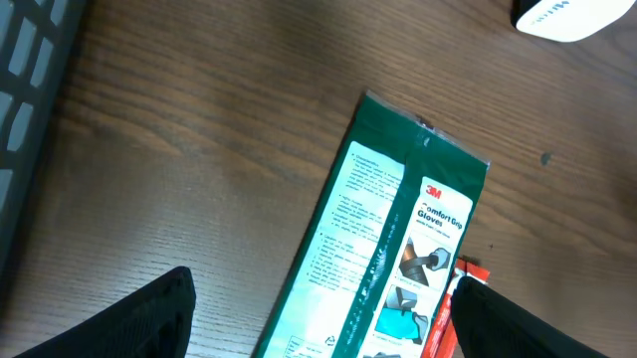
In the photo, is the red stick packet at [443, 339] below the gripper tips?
yes
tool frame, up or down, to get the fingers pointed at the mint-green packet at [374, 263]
down
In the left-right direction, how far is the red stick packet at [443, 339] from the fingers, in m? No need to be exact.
0.11 to the right
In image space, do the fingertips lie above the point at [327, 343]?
yes
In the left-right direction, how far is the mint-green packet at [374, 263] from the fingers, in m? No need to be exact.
0.04 to the right
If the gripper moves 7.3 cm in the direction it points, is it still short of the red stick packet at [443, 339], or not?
yes
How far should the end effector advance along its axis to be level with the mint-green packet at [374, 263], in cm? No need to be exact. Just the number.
13
